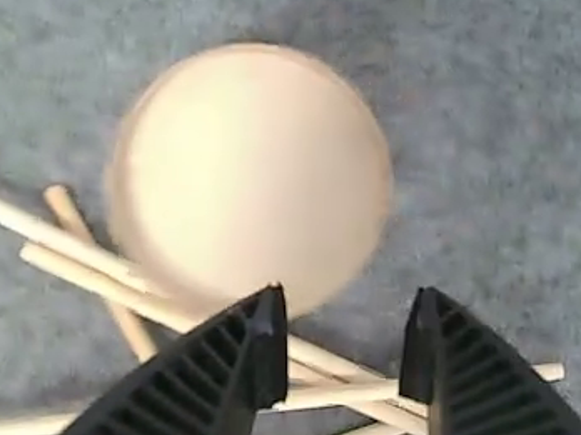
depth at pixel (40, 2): 22.6 centimeters
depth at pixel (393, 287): 23.3 centimeters
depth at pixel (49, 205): 22.8 centimeters
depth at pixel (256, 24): 22.9 centimeters
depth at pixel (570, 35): 23.2 centimeters
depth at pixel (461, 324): 12.0 centimeters
